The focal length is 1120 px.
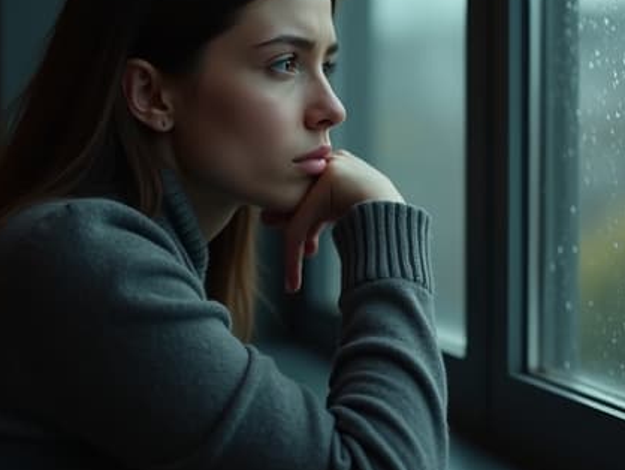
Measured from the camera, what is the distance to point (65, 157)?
106cm

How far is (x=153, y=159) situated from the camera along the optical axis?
1079mm

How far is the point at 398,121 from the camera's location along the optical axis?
181cm

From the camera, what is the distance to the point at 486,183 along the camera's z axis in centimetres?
132

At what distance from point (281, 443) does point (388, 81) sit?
3.64 ft

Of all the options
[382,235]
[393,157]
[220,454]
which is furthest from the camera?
[393,157]

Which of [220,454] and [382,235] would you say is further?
[382,235]

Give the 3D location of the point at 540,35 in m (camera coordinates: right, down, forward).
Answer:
(0.26, -0.22, 1.25)

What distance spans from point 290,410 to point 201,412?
7cm

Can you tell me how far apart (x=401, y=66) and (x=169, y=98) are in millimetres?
782

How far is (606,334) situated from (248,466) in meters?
0.46

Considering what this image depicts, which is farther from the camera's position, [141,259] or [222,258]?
[222,258]

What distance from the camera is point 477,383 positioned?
1344 millimetres

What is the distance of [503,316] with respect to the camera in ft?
4.23

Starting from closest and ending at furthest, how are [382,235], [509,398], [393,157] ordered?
1. [382,235]
2. [509,398]
3. [393,157]

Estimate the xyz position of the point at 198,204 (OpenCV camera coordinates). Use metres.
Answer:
(-0.11, -0.03, 1.13)

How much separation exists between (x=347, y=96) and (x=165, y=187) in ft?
3.36

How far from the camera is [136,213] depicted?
3.12ft

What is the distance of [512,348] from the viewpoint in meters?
1.27

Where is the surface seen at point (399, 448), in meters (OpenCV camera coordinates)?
(0.07, 0.16, 0.86)

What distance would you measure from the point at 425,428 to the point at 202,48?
0.41m

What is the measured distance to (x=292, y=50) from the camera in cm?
107

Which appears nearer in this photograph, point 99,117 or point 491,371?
point 99,117
